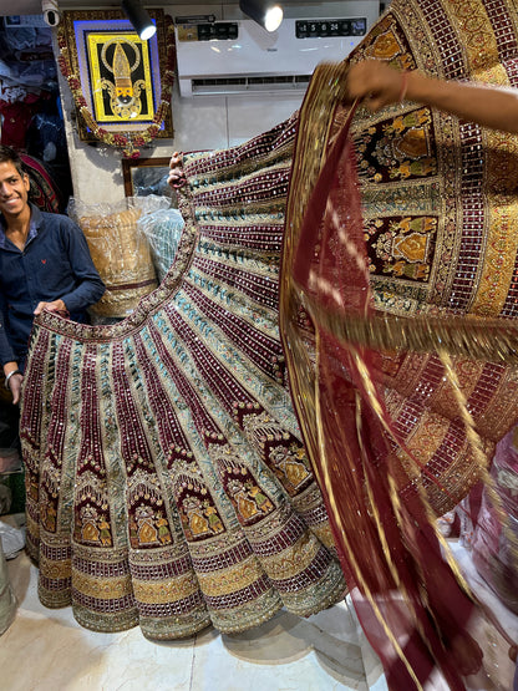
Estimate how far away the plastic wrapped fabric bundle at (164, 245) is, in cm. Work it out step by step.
Edges: (144, 215), (165, 276)
Real span ≈ 25.6 cm
Apparent span = √((165 - 144)² + (276 - 215)²) = 65 px
Focal length ≈ 530 px
Depth = focal length · real span / apparent span = 530 · 25.6 / 65 = 208.7 cm
